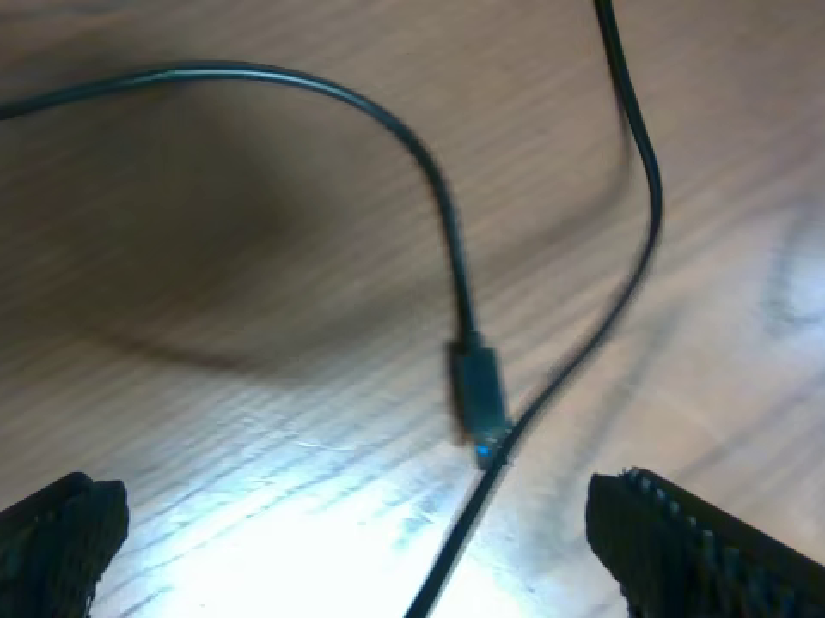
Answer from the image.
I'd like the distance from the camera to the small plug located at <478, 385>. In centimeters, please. Its depth is about 19.3 centimeters.
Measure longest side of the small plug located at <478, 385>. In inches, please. About 1.7 inches, I think.
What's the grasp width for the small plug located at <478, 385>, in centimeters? I'd say 1.6 centimeters.
